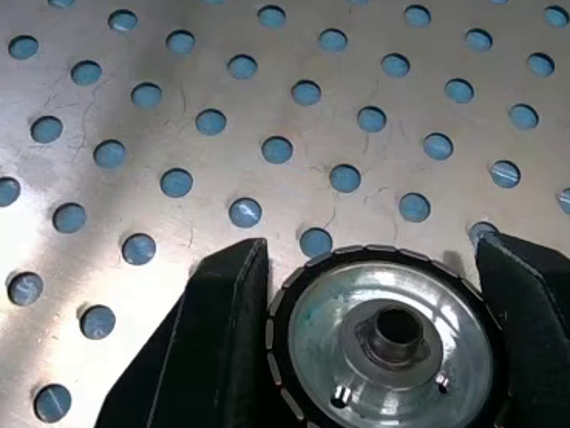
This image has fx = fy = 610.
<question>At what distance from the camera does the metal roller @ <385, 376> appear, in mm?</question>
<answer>Roughly 81 millimetres.</answer>
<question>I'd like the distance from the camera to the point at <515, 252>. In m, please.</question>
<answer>0.088 metres, roughly.</answer>
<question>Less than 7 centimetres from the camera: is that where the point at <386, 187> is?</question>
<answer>no</answer>
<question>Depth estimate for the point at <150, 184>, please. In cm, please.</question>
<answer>It's roughly 12.6 centimetres from the lens.</answer>
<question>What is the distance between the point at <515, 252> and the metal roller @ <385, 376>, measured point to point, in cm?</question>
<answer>~2.6 centimetres</answer>
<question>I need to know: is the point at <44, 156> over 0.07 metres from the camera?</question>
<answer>yes</answer>
